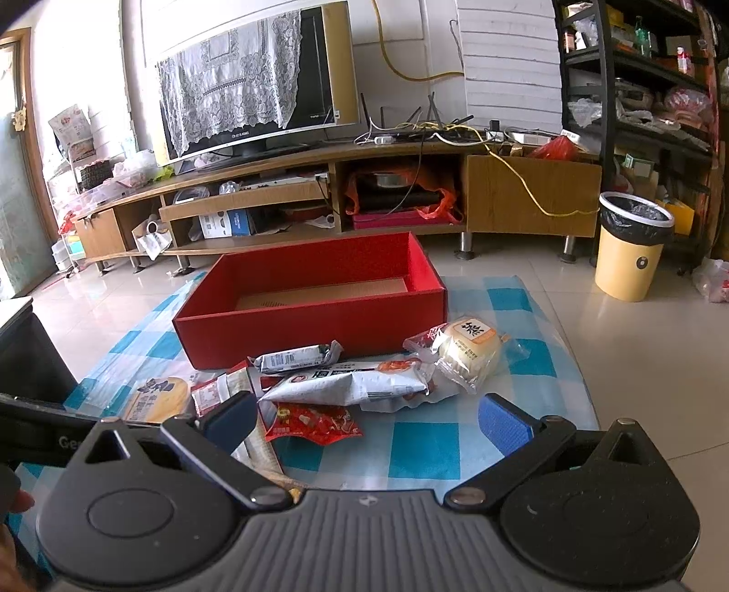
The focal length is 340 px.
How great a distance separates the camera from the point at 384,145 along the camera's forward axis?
3.079ft

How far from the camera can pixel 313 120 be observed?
1030 mm

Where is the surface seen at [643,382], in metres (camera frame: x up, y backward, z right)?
(-0.147, -0.570, 0.619)

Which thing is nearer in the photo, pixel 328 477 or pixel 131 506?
pixel 131 506

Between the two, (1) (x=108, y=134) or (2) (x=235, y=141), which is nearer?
(2) (x=235, y=141)

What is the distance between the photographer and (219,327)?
0.318 metres

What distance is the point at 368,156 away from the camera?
3.041 ft

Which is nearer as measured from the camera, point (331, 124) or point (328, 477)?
point (328, 477)

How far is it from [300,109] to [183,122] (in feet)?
1.658

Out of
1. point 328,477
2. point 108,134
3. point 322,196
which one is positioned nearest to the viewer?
point 328,477

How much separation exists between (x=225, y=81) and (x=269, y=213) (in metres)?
0.567

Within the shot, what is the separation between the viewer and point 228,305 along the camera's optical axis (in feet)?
1.455

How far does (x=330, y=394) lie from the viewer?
0.258 metres

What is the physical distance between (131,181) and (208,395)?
4.816ft

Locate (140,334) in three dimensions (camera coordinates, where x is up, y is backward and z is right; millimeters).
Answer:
(-25, -428, -342)

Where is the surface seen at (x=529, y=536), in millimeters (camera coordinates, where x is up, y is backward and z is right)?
(-35, -42, 26)

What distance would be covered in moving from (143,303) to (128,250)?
41.0cm

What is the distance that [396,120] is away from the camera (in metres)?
1.146

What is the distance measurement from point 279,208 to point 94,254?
1132mm

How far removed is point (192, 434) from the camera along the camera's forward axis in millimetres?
76

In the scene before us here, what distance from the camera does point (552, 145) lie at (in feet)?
2.506

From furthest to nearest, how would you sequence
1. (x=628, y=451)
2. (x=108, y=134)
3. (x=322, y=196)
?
1. (x=108, y=134)
2. (x=322, y=196)
3. (x=628, y=451)

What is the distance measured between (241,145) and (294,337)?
122.5cm
